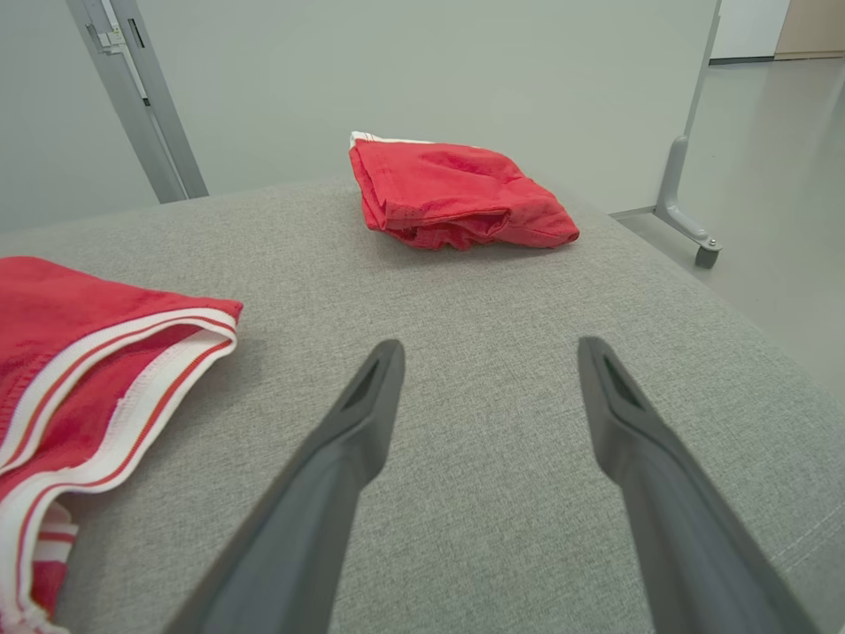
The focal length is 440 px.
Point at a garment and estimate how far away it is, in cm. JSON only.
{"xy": [449, 193], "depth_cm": 30.3}
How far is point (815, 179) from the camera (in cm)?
153.9
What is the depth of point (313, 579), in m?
0.059
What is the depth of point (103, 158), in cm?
61.5
